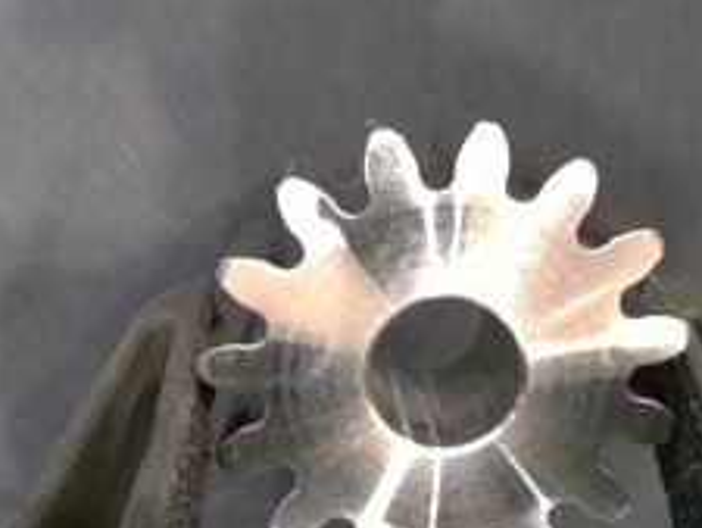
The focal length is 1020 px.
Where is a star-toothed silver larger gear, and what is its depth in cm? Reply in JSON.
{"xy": [444, 476], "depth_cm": 10.9}
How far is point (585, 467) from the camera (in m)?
0.107
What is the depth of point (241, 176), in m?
0.159
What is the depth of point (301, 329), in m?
0.107
